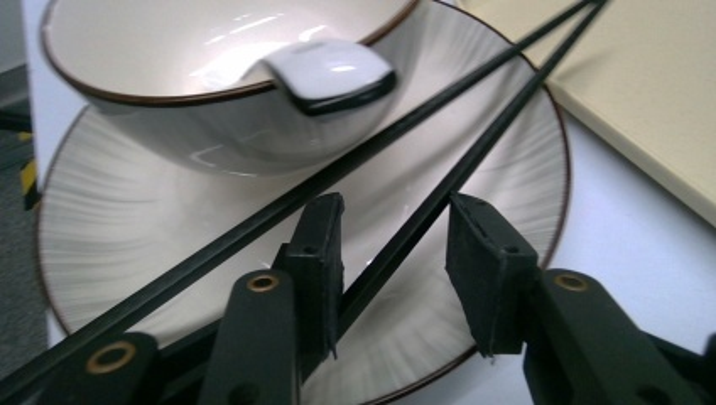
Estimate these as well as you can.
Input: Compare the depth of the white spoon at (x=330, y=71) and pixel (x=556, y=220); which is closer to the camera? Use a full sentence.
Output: Out of the white spoon at (x=330, y=71) and pixel (x=556, y=220), closest to the camera is the white spoon at (x=330, y=71).
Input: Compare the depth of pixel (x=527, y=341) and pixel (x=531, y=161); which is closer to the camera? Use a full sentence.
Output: Out of pixel (x=527, y=341) and pixel (x=531, y=161), closest to the camera is pixel (x=527, y=341).
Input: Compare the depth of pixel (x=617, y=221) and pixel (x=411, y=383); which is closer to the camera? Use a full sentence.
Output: Out of pixel (x=617, y=221) and pixel (x=411, y=383), closest to the camera is pixel (x=411, y=383).
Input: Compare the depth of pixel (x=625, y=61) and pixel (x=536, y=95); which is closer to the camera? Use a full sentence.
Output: Out of pixel (x=625, y=61) and pixel (x=536, y=95), closest to the camera is pixel (x=536, y=95).
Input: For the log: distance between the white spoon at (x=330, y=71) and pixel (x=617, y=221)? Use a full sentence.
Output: In the real scene, the white spoon at (x=330, y=71) and pixel (x=617, y=221) are separated by 12.8 cm, point to point.
